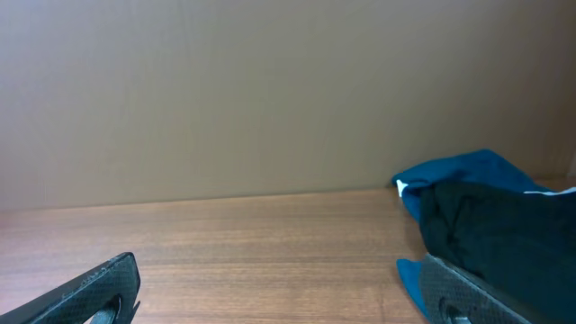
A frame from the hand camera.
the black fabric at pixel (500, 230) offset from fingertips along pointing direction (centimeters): 22.1
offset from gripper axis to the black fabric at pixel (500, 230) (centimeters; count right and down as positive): (26.6, 15.7)
